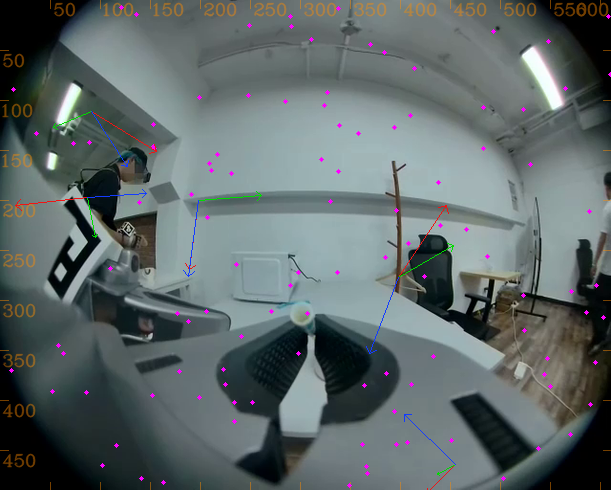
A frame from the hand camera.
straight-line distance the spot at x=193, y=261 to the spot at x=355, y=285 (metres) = 1.588
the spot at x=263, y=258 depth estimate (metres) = 0.666
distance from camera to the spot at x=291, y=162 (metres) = 1.150
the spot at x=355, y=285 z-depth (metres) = 1.013
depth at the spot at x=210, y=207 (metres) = 1.297
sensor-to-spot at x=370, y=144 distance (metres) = 1.150
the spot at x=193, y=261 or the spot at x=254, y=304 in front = spot at x=254, y=304
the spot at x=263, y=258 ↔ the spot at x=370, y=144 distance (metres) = 1.385
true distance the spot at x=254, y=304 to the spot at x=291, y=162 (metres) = 1.123
